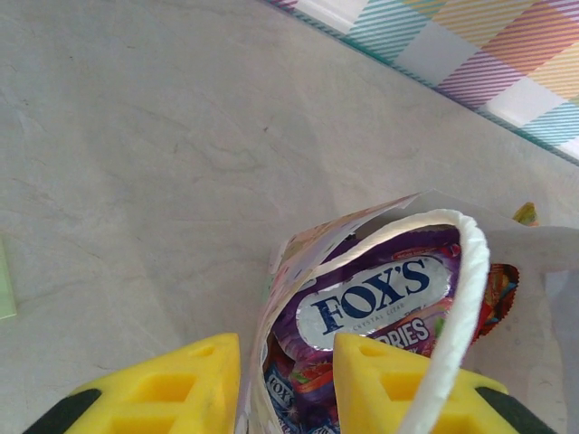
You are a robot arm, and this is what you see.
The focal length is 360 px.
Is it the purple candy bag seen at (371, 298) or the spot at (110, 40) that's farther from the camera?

The spot at (110, 40)

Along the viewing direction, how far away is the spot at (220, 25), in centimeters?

46.4 centimeters

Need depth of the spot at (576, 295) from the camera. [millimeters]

217 millimeters

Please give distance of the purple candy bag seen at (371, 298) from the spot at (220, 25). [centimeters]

42.0 centimeters

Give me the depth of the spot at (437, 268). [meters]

0.192 meters

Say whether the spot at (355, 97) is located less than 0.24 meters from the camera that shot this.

No

